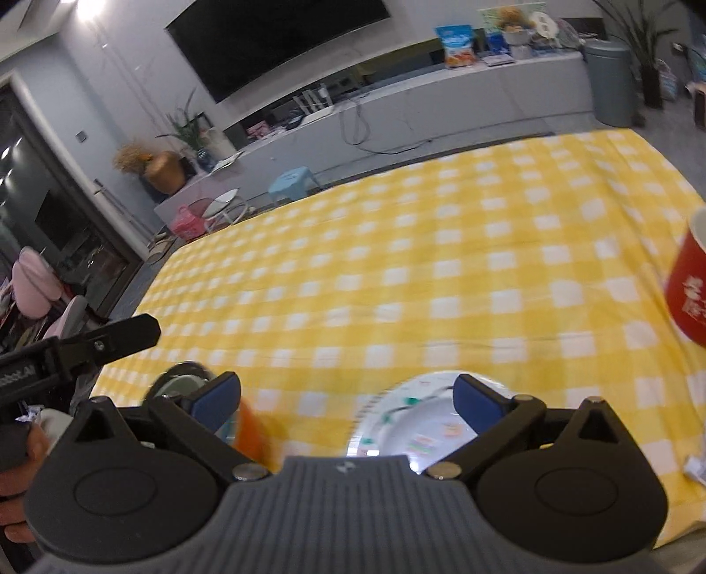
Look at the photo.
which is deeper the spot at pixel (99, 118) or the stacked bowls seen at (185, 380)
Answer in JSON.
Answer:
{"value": "spot at pixel (99, 118)"}
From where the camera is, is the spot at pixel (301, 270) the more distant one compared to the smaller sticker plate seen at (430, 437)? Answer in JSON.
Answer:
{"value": true}
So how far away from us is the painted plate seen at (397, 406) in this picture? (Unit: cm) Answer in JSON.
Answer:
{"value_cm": 25.6}
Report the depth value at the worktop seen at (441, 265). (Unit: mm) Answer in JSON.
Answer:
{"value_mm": 364}
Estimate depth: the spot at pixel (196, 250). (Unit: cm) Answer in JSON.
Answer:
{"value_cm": 77.7}
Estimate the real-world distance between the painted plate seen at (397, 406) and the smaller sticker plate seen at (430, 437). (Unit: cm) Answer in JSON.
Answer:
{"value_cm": 3.9}
